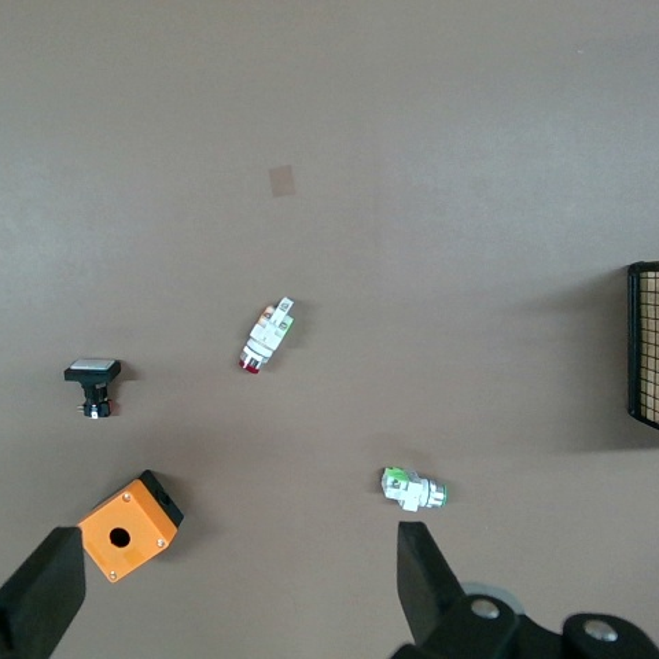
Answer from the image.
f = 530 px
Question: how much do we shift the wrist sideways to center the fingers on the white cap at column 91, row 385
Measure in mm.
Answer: That's 186 mm left.

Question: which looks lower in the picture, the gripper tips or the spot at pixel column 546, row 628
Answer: The spot at pixel column 546, row 628 is lower in the picture.

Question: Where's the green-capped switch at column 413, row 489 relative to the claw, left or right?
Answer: Should be right.

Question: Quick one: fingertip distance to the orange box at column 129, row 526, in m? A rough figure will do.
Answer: I estimate 0.42 m.

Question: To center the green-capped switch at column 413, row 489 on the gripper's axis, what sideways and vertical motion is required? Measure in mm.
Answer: Move the gripper 149 mm right and 127 mm down.

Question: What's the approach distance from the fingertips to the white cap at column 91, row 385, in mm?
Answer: Estimated 393 mm.

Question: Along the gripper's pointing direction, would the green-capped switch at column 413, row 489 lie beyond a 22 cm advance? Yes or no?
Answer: Yes.

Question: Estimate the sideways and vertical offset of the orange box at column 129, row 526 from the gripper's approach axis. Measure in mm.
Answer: In the gripper's frame, pointing the fingers straight at the orange box at column 129, row 526 calls for a shift of 140 mm left and 163 mm down.

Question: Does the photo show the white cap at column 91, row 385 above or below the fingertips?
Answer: The white cap at column 91, row 385 appears above the fingertips in the photo.

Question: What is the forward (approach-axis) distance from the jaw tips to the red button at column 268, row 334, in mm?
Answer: Close to 377 mm.

